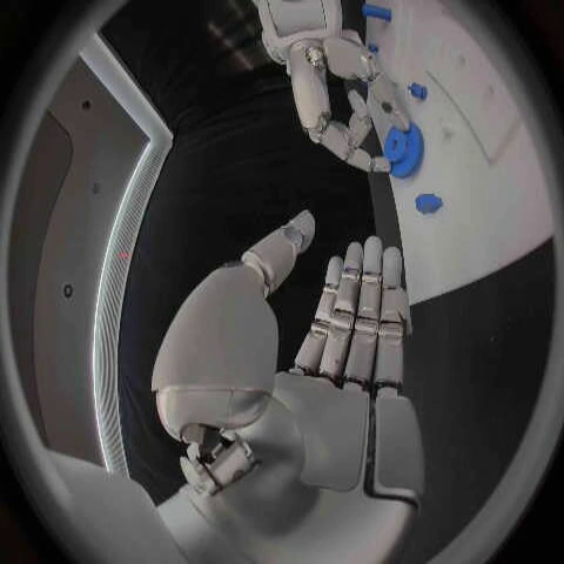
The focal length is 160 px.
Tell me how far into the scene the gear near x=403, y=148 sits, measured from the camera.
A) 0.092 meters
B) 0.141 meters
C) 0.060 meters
B
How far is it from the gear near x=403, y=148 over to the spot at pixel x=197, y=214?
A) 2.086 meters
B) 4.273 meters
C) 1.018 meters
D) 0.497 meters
C
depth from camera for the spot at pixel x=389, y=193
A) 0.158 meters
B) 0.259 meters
B
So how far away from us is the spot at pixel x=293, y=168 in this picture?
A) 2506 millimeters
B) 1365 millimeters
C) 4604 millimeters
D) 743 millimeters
D
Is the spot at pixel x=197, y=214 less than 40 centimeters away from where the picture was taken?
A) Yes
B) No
B
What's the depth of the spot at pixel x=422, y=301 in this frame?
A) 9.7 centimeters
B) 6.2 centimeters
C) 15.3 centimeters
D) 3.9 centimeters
C
